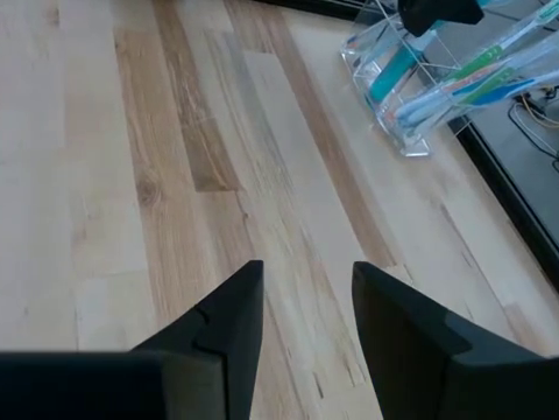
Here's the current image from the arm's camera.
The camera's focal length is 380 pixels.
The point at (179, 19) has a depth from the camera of 0.402 m.
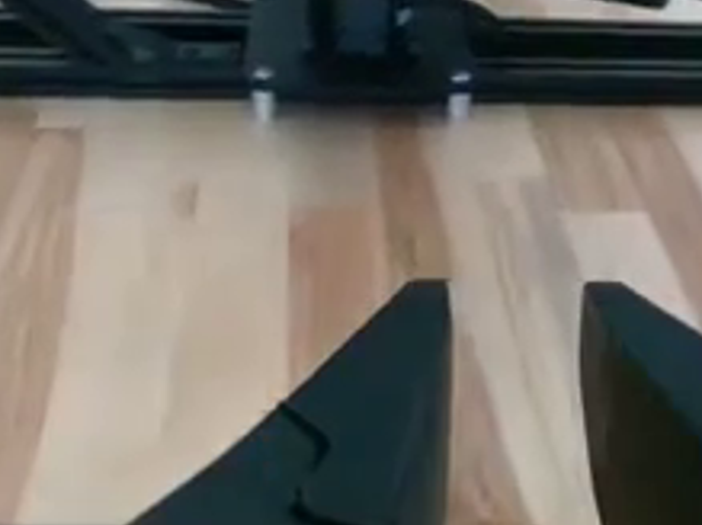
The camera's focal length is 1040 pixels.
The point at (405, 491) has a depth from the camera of 0.068 m.
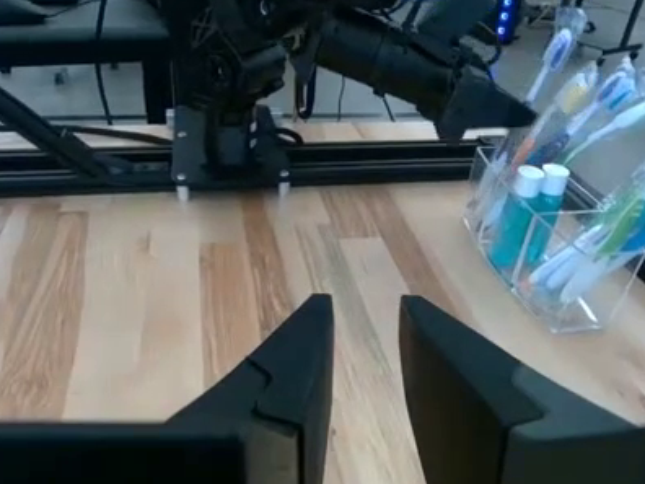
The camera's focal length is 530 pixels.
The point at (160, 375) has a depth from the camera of 0.361 m.
